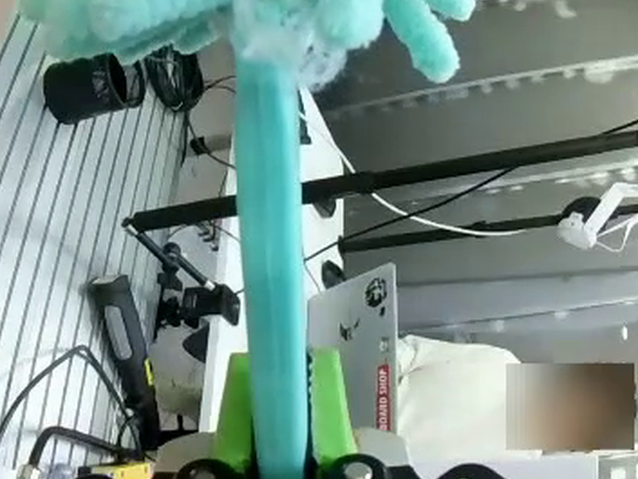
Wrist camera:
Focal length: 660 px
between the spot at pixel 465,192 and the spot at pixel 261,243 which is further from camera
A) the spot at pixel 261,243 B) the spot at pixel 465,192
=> B) the spot at pixel 465,192
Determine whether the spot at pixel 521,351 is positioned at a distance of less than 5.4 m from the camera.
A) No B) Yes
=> B) Yes
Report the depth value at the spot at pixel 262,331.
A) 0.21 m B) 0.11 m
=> B) 0.11 m
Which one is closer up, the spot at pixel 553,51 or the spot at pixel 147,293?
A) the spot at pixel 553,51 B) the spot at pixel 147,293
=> B) the spot at pixel 147,293
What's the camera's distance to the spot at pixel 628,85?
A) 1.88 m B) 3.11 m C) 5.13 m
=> B) 3.11 m
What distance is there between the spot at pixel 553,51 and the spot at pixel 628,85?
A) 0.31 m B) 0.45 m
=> B) 0.45 m
